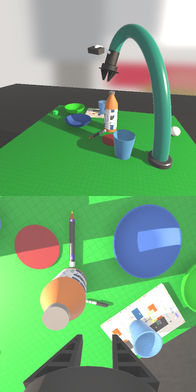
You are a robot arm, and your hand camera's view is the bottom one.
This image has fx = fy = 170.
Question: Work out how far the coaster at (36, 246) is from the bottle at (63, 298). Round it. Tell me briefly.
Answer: Close to 21cm.

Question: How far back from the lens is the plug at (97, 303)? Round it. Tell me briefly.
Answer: The plug at (97, 303) sits about 41cm away.

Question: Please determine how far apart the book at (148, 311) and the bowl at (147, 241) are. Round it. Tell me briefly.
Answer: Looks like 18cm.

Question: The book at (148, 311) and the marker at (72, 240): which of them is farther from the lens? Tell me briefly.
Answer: The book, I'd say.

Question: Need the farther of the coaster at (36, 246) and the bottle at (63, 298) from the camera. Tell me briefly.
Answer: The coaster lies farther out.

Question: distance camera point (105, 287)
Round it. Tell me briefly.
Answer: Its depth is about 41cm.

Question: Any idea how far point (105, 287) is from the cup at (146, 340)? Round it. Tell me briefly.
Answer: ~17cm

